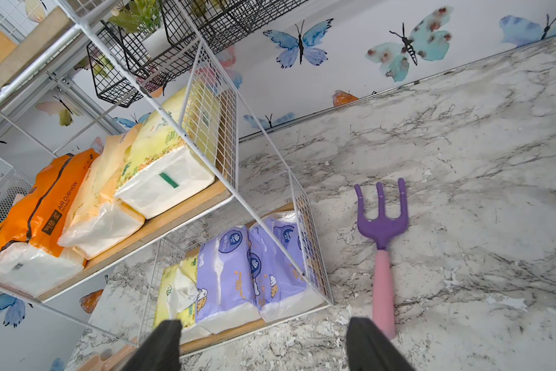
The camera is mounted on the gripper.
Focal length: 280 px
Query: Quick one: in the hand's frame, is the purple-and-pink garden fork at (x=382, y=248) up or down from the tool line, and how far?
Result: Go 17.5 cm down.
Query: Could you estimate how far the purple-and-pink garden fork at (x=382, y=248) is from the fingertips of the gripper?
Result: My estimate: 35.4 cm.
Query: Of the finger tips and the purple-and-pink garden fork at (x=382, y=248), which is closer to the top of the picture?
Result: The purple-and-pink garden fork at (x=382, y=248) is closer to the top edge than the finger tips.
